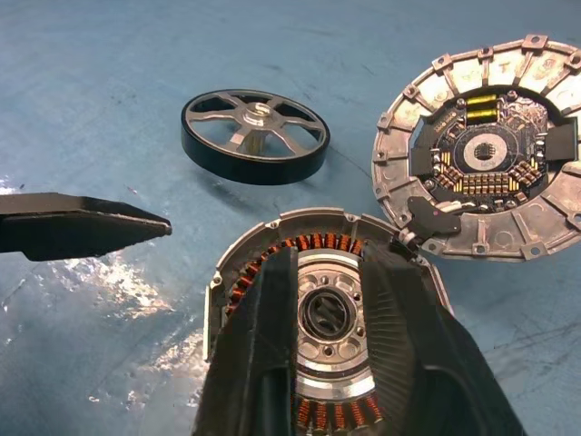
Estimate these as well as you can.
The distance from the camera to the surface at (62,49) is 30.7 centimetres.
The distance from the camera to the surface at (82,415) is 14.7 centimetres.
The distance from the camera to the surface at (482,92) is 15.3 centimetres.
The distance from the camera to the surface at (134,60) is 29.5 centimetres.
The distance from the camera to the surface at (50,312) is 17.3 centimetres.
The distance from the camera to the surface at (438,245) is 14.5 centimetres.
